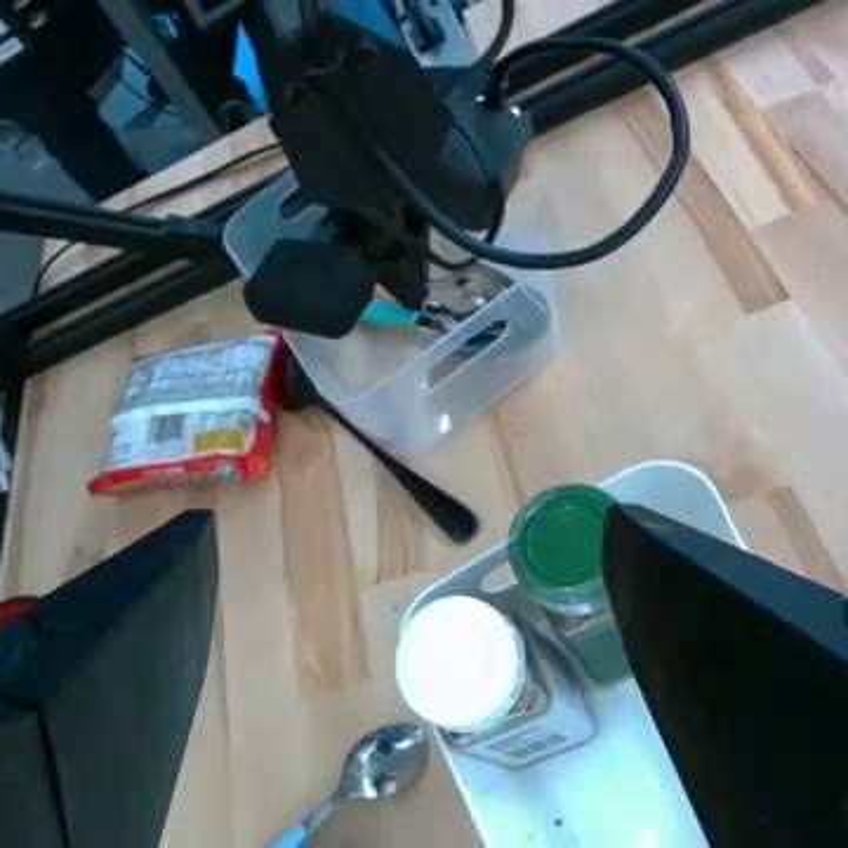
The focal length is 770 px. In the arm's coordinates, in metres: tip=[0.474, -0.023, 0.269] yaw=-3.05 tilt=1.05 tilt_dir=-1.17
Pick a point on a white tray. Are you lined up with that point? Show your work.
White tray: at (601, 797)
Going straight down, the gripper lands at: (694, 806)
Gap right in the image ≈ -0.036 m
Gap up in the image ≈ 0.005 m
Image right, in the arm's axes = (cos(yaw), sin(yaw)) = (cos(-3.05), sin(-3.05)) = (-0.996, -0.091)
Image up, in the arm's axes = (-sin(yaw), cos(yaw)) = (0.091, -0.996)
Move = gap right · image right + gap up · image up = -0.036 · (-0.996, -0.091) + 0.005 · (0.091, -0.996) = (0.036, -0.002) m
Target = tip + move = (0.474, -0.023) + (0.036, -0.002) = (0.510, -0.025) m
Distance to move = √(0.036² + (-0.002)²) = 0.036 m
Lined up (within 0.02 m)? 0.036 ≥ 0.02, so no
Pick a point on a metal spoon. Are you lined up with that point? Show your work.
Metal spoon: at (387, 757)
Going straight down, the gripper lands at: (694, 806)
Gap right in the image ≈ -0.130 m
Gap up in the image ≈ 0.028 m
Image right, in the arm's axes = (cos(yaw), sin(yaw)) = (cos(-3.05), sin(-3.05)) = (-0.996, -0.091)
Image up, in the arm's axes = (-sin(yaw), cos(yaw)) = (0.091, -0.996)
Move = gap right · image right + gap up · image up = -0.130 · (-0.996, -0.091) + 0.028 · (0.091, -0.996) = (0.132, -0.016) m
Target = tip + move = (0.474, -0.023) + (0.132, -0.016) = (0.606, -0.039) m
Distance to move = √(0.132² + (-0.016)²) = 0.133 m
Lined up (within 0.02 m)? 0.133 ≥ 0.02, so no
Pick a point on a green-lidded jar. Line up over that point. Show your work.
Green-lidded jar: at (559, 521)
Going straight down, the gripper lands at: (694, 806)
Gap right in the image ≈ -0.012 m
Gap up in the image ≈ 0.078 m
Image right, in the arm's axes = (cos(yaw), sin(yaw)) = (cos(-3.05), sin(-3.05)) = (-0.996, -0.091)
Image up, in the arm's axes = (-sin(yaw), cos(yaw)) = (0.091, -0.996)
Move = gap right · image right + gap up · image up = -0.012 · (-0.996, -0.091) + 0.078 · (0.091, -0.996) = (0.019, -0.077) m
Target = tip + move = (0.474, -0.023) + (0.019, -0.077) = (0.493, -0.100) m
Distance to move = √(0.019² + (-0.077)²) = 0.079 m
Lined up before the move (within 0.02 m)? 0.079 ≥ 0.02, so no
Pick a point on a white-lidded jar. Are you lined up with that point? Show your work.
White-lidded jar: at (486, 684)
Going straight down, the gripper lands at: (694, 806)
Gap right in the image ≈ -0.045 m
Gap up in the image ≈ 0.026 m
Image right, in the arm's axes = (cos(yaw), sin(yaw)) = (cos(-3.05), sin(-3.05)) = (-0.996, -0.091)
Image up, in the arm's axes = (-sin(yaw), cos(yaw)) = (0.091, -0.996)
Move = gap right · image right + gap up · image up = -0.045 · (-0.996, -0.091) + 0.026 · (0.091, -0.996) = (0.047, -0.022) m
Target = tip + move = (0.474, -0.023) + (0.047, -0.022) = (0.521, -0.045) m
Distance to move = √(0.047² + (-0.022)²) = 0.052 m
Lined up (within 0.02 m)? 0.052 ≥ 0.02, so no
